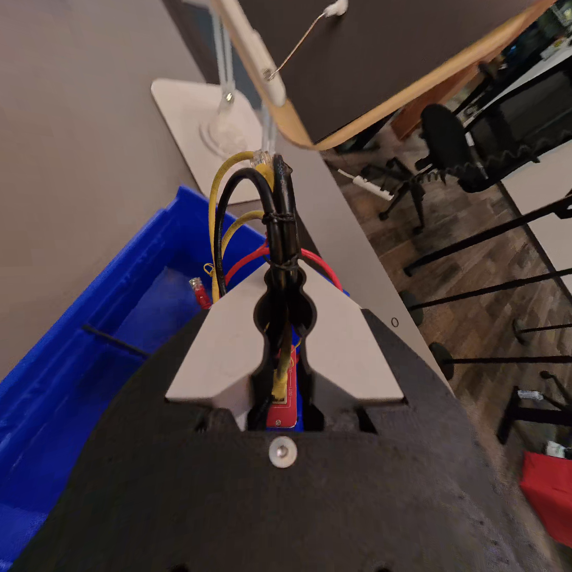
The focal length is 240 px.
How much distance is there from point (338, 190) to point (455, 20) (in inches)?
12.11

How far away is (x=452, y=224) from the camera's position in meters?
2.322

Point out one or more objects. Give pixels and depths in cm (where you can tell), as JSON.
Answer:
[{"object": "yellow plug", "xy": [280, 387], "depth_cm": 13.8}, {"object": "office chair", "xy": [449, 155], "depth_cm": 141.3}, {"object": "bundled black cable", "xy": [280, 235]}, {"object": "red plug", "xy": [198, 291], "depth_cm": 20.8}, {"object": "blue bin", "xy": [124, 278], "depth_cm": 20.6}, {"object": "yellow ethernet cord", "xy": [213, 198]}]

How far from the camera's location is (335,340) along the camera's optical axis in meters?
0.081

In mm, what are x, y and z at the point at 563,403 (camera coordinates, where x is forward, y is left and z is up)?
(2254, -2606, -1101)

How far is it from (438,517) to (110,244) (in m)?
0.336

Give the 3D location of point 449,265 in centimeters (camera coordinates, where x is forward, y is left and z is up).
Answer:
(204.6, -139.6, 17.4)

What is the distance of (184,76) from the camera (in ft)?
1.329

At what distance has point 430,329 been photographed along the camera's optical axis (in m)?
1.655

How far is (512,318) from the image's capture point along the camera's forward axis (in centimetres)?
229.3

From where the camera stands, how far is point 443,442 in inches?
2.16

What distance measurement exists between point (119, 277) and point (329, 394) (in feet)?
0.654

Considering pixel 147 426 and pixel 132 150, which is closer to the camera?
pixel 147 426

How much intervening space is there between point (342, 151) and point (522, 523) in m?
2.710

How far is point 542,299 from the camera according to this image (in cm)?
282.4

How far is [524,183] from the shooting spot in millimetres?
3125

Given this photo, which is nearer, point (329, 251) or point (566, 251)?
point (329, 251)

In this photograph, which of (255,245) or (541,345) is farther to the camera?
(541,345)
